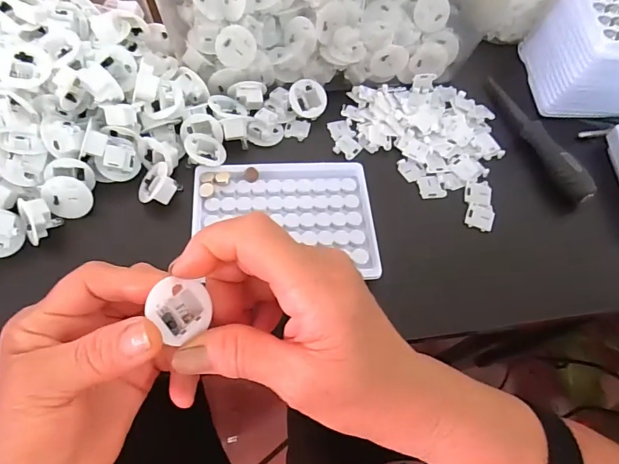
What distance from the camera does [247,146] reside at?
0.35 m

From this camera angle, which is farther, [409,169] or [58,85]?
[409,169]

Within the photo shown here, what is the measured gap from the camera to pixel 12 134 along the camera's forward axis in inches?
10.83

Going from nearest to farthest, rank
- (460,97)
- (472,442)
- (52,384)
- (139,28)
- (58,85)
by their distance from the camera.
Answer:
(52,384) < (472,442) < (58,85) < (139,28) < (460,97)

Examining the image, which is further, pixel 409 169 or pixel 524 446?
pixel 409 169

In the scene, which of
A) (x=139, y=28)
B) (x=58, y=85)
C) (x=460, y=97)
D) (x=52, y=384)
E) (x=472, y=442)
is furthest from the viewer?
(x=460, y=97)

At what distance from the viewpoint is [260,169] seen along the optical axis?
32.3 centimetres

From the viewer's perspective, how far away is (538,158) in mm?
372

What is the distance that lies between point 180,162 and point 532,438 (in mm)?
290

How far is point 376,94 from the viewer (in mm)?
376

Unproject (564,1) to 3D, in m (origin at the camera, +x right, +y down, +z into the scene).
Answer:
(0.216, -0.196, 0.371)

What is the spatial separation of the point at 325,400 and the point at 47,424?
0.12 m

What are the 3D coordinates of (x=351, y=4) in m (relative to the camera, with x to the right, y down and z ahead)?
(0.035, -0.193, 0.361)

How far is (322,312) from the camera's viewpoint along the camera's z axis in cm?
17.2

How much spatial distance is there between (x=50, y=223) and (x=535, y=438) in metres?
0.32

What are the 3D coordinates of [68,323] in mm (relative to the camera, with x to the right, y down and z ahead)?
(-123, 46, 209)

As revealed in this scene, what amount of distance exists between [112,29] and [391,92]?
0.768 ft

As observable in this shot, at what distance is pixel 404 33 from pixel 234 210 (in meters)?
0.22

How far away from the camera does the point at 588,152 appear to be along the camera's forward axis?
0.39m

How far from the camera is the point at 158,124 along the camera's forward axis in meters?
0.33

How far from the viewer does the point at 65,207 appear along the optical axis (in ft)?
0.97

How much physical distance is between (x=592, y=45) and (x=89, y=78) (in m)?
0.38

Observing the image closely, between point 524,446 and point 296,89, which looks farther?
point 296,89
